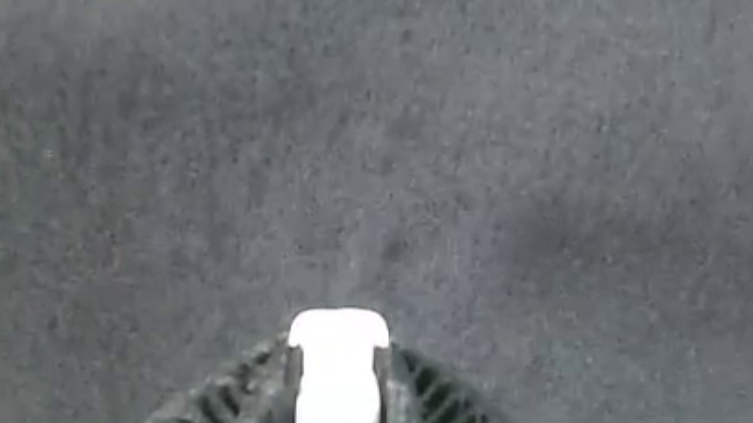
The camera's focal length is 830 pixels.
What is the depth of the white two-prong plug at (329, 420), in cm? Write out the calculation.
Actual size ~ 1.2 cm
Edges: (295, 420), (380, 420)
Apparent size = 380 - 295 = 85 px
Distance = focal length * actual size / apparent size = 830 * 1.2 / 85 = 11.7 cm
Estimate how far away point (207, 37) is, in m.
0.177
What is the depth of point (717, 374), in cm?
18.3
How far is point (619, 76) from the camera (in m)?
0.173
